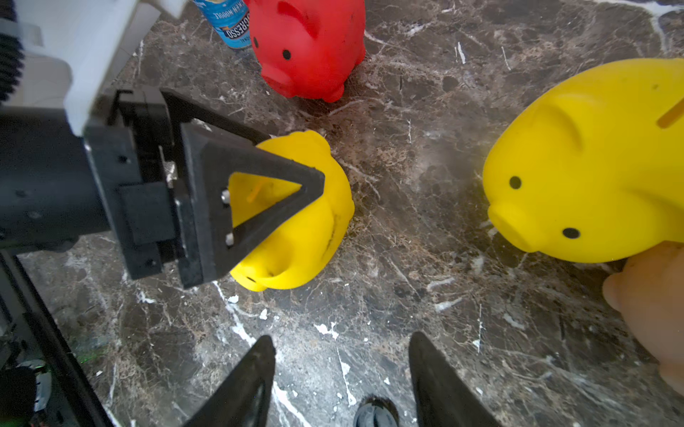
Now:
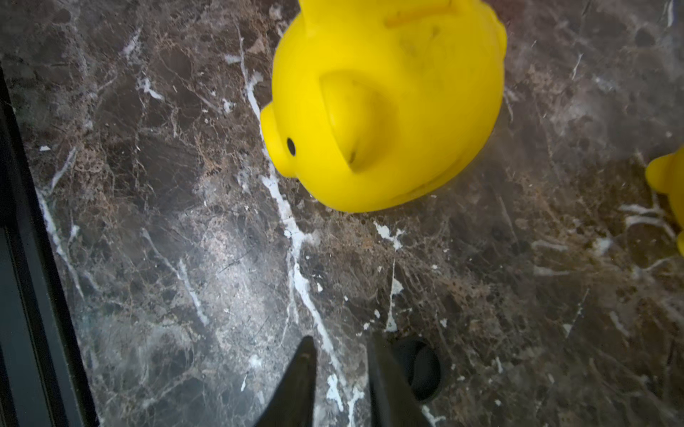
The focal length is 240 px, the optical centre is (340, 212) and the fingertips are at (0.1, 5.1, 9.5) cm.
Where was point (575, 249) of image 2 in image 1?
[459, 277]
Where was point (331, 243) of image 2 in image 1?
[291, 355]
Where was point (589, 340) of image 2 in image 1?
[496, 346]
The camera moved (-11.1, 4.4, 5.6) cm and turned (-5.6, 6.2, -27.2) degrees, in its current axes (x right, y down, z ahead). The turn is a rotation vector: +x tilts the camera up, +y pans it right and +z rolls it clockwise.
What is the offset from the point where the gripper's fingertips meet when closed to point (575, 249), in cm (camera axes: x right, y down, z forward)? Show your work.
Match in image 1: (459, 277)
Lens distortion: small
With the camera's turn undone = (459, 277) rotated by (5.6, -6.2, 27.2) degrees = (392, 289)
Disparity in x = 392 - 575 = -183 px
Pixels from centre = 392 - 340 = 52 px
Depth = (focal length · move right - pixels from centre · move ahead) / disparity = (240 · (-11.1) - 52 · 5.6) / (-183) = (-2664 - 291.2) / (-183) = -2955.2 / (-183) = 16.1 cm
Right of the camera = (x - centre x) · depth / focal length = (575 - 340) · 16.1 / 240 = 15.8 cm
Down from the camera = (y - centre y) · depth / focal length = (249 - 212) · 16.1 / 240 = 2.5 cm
From the fingertips = (right, down, depth) - fingertips = (15.8, 2.5, 16.1) - (0.1, 5.1, 9.5) = (15.7, -2.6, 6.6) cm
Is that point where the fingertips would close? no
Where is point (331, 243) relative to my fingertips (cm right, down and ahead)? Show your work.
Match in image 1: (291, 355)
Lens distortion: small
With the camera's turn undone = (291, 355) rotated by (5.6, -6.2, 27.2) degrees = (212, 288)
Disparity in x = 212 - 331 = -119 px
Pixels from centre = 212 - 340 = -128 px
Depth = (focal length · move right - pixels from centre · move ahead) / disparity = (240 · (-11.1) - (-128) · 5.6) / (-119) = (-2664 - (-716.8)) / (-119) = -1947.2 / (-119) = 16.4 cm
Right of the camera ≈ -0.6 cm
Down from the camera ≈ 1.9 cm
From the fingertips = (right, down, depth) - fingertips = (-0.6, 1.9, 16.4) - (0.1, 5.1, 9.5) = (-0.7, -3.2, 6.9) cm
Is that point where the fingertips would close? no
